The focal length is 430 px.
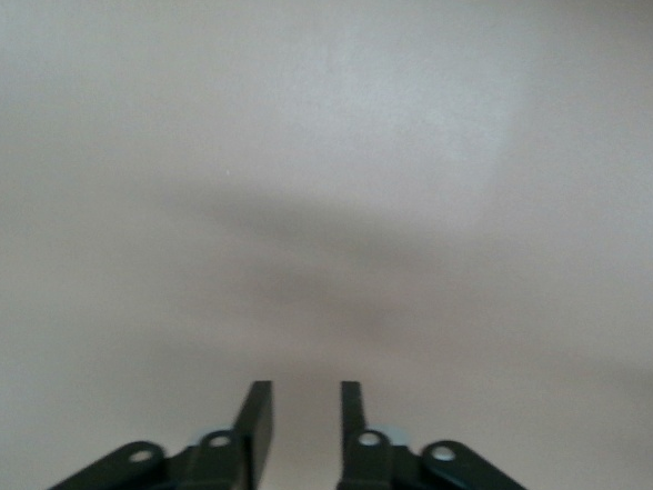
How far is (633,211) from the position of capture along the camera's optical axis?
1.403ft

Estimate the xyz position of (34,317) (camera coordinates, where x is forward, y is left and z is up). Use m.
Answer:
(0.513, 0.347, -0.086)

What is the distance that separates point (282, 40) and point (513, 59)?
22.2 cm

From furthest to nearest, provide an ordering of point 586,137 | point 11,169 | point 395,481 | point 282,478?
point 282,478
point 11,169
point 586,137
point 395,481

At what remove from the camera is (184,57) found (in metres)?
0.43

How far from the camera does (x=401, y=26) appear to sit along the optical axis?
0.40 m

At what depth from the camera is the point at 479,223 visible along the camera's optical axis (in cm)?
44.3

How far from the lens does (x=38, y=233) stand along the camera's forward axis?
487 mm

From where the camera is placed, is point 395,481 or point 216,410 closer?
point 395,481

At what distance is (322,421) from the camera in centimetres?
51.4

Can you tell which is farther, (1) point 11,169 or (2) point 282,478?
(2) point 282,478

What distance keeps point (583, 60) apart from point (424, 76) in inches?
5.84

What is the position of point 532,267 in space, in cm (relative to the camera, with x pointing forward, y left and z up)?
(45.0, -21.8, -2.3)

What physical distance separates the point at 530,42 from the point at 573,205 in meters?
0.16

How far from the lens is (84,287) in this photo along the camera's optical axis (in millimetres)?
498

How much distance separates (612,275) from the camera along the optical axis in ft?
1.46

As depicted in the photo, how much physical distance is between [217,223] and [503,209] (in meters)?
0.30

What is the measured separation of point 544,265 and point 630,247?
0.285ft

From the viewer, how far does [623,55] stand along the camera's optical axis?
394mm

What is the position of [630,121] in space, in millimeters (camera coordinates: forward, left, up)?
(407, -293, 119)

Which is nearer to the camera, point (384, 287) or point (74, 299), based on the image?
point (384, 287)

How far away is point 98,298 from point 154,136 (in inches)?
7.95

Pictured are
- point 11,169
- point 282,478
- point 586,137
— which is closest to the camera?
point 586,137
